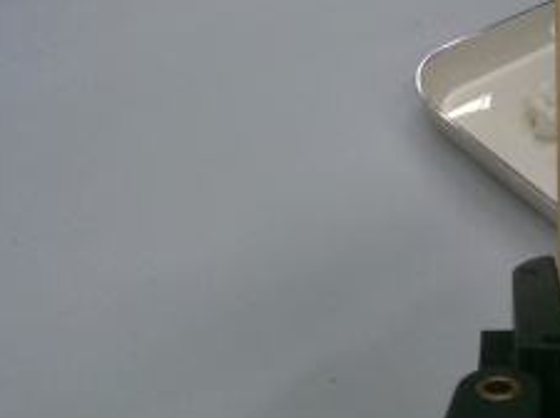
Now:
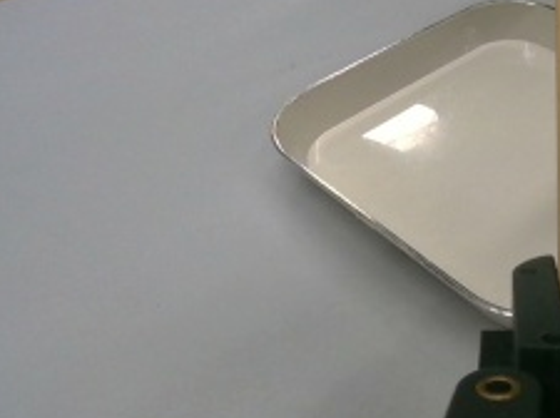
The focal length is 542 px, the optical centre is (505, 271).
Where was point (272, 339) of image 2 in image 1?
[414, 271]
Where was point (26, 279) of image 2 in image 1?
[191, 194]
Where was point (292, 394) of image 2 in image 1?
[435, 321]
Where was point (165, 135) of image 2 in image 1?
[304, 77]
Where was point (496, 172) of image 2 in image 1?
out of view
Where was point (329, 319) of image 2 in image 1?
[465, 260]
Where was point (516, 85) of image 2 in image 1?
out of view
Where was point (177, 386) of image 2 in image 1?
[331, 303]
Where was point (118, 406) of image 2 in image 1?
[280, 314]
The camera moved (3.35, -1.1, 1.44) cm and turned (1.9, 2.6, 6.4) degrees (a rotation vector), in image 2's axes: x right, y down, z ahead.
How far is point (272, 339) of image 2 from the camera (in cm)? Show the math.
Same point in image 1: (414, 271)
Lens distortion: small
Without the rotation = (414, 271) rotated by (-1.9, -2.6, -6.4) degrees = (390, 301)
Shift in x = 390 - 272 = 118 px
Pixels from centre = 390 - 505 = -115 px
Depth = (focal length * move right - pixels from centre * move ahead) / shift = (542 * 3.35 - (-115) * 1.44) / 118 = (1815.7 - (-165.6)) / 118 = 1981.3 / 118 = 16.8 cm
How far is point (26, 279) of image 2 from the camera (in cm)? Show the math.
Same point in image 1: (191, 194)
Lens distortion: too large to triangulate
Estimated depth ~ 18.0 cm
